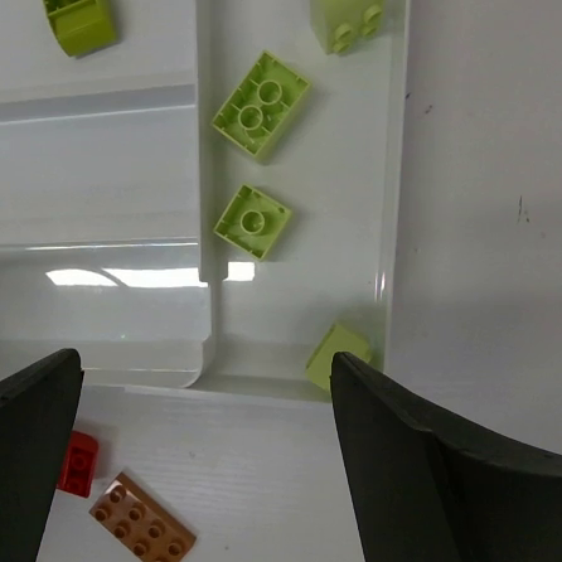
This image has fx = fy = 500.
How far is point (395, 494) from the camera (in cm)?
9.4
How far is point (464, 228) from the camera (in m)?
0.27
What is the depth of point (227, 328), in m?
0.29
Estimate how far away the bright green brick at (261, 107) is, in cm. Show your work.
Actual size ≈ 4.8 cm
Endpoints: (235, 144), (291, 69)
Size in the image = √((291 − 235)² + (144 − 69)²) = 94 px
Depth = focal length × actual size ÷ size in the image = 500 × 4.8 ÷ 94 = 25.5 cm
